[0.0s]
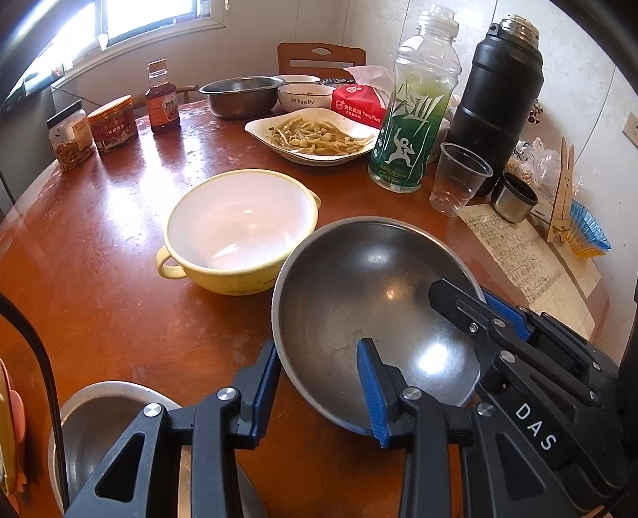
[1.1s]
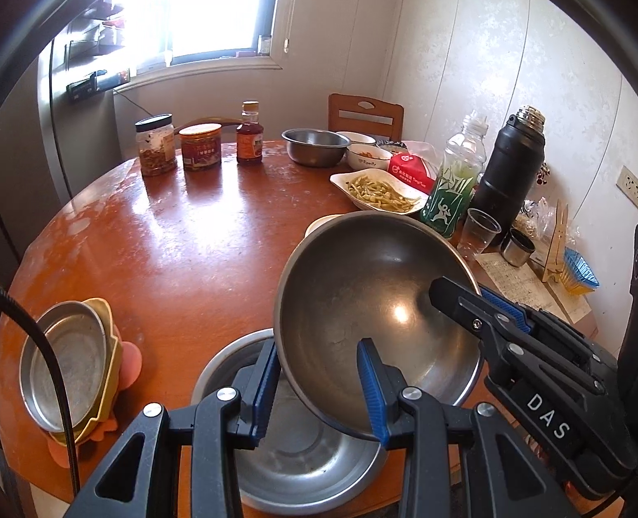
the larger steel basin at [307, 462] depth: 153mm
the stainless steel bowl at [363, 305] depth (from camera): 143mm
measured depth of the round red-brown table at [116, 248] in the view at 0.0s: 199mm
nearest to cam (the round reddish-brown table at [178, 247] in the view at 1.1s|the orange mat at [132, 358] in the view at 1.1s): The orange mat
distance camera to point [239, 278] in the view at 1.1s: 293mm
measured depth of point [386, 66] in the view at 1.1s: 1159mm
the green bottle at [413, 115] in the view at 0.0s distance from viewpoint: 214mm
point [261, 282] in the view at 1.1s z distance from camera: 292mm
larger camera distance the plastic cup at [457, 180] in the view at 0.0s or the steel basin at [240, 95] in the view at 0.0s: The steel basin
